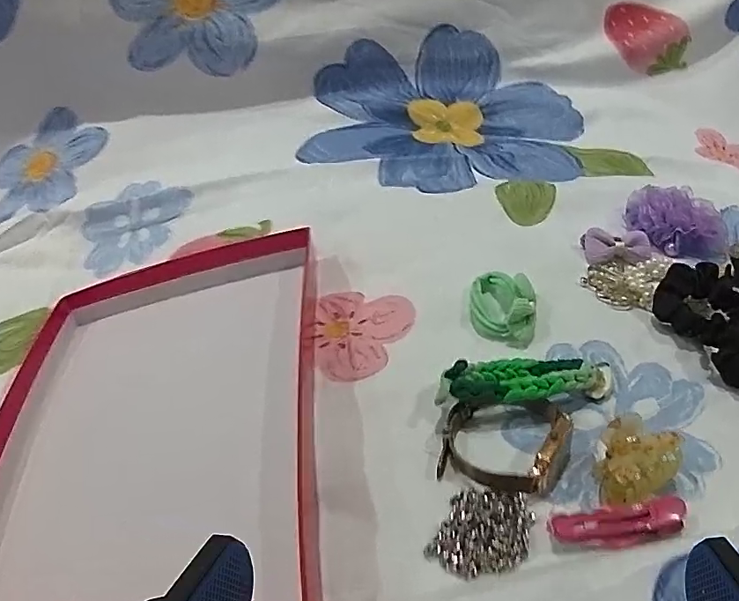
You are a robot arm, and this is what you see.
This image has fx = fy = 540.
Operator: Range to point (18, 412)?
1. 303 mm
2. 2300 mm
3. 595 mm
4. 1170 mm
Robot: 1
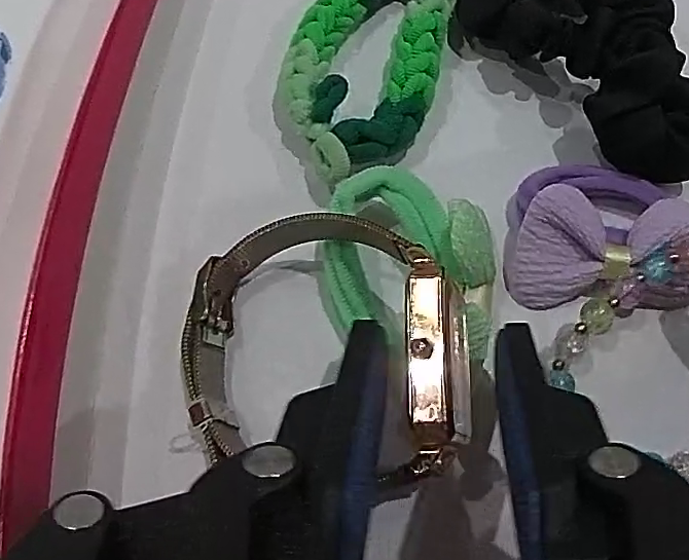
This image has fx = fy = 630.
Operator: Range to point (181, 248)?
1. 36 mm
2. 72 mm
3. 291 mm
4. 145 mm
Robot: 4
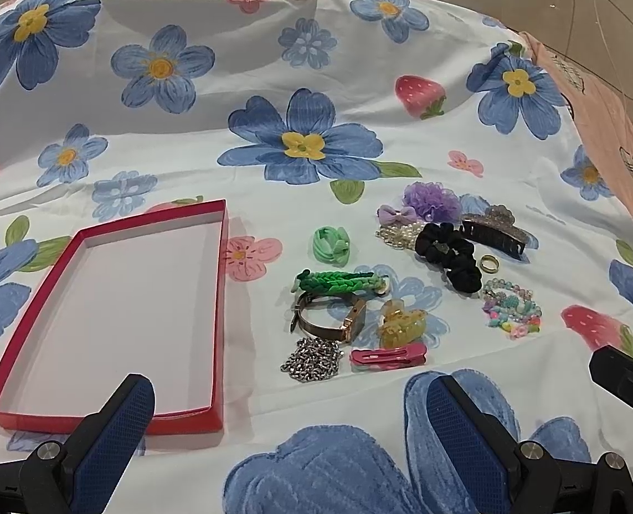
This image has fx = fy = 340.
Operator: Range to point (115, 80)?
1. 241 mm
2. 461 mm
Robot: 2
